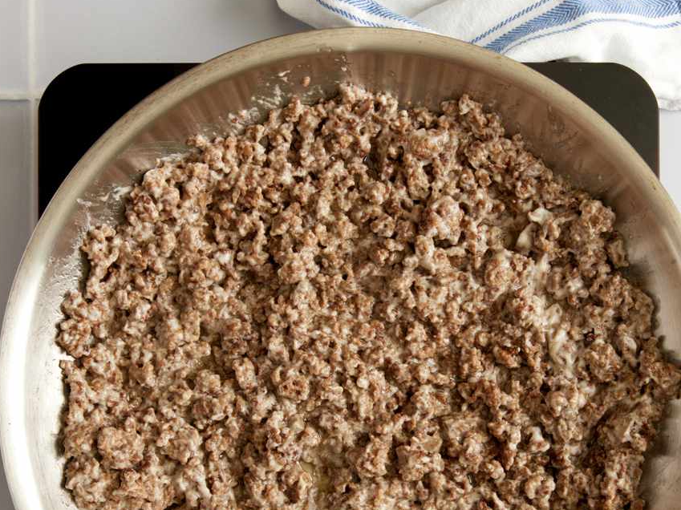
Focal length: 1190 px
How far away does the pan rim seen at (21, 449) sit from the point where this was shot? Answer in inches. 19.4 inches
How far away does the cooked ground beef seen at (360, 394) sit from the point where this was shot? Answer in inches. 20.5 inches
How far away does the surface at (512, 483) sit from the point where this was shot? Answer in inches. 20.5 inches
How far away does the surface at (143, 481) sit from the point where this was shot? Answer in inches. 20.4 inches
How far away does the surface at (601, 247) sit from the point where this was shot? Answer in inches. 20.3 inches
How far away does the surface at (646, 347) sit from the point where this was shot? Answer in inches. 20.2 inches
